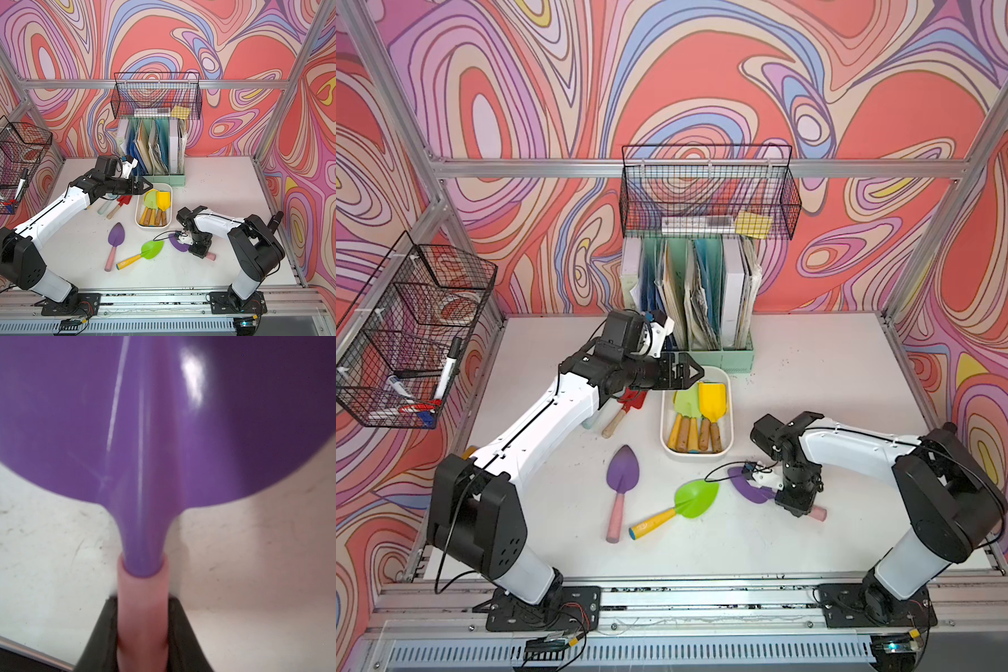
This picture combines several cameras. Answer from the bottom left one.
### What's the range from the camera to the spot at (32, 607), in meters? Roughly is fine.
~0.10 meters.

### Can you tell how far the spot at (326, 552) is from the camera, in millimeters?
~78 millimeters.

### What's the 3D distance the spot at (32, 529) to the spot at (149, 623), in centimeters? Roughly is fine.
~5 centimeters.

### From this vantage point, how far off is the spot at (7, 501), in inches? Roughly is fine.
~2 inches.

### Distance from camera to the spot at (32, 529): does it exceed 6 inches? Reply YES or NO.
NO.

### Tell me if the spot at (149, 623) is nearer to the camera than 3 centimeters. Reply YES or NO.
NO.

